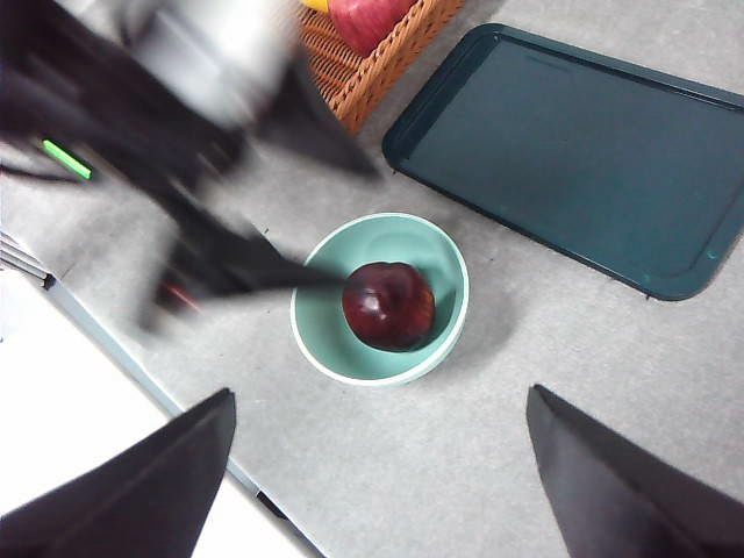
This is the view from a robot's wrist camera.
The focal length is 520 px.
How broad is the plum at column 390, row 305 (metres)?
0.062 metres
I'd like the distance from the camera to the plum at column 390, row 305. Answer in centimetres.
32.3 centimetres
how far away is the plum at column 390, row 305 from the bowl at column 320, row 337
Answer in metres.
0.065 metres
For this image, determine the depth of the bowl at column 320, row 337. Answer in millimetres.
360 millimetres
